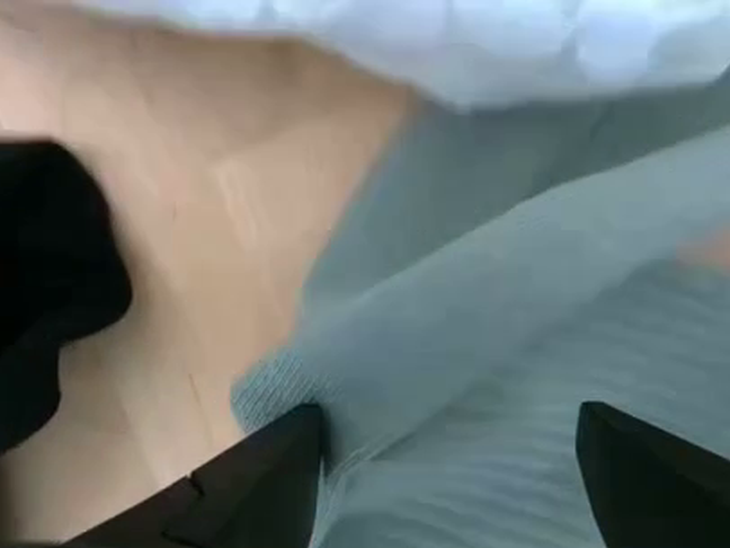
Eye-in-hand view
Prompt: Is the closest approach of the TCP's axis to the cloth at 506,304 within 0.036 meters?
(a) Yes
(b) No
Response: (a) Yes

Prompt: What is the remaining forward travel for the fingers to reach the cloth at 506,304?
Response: 0.012 meters

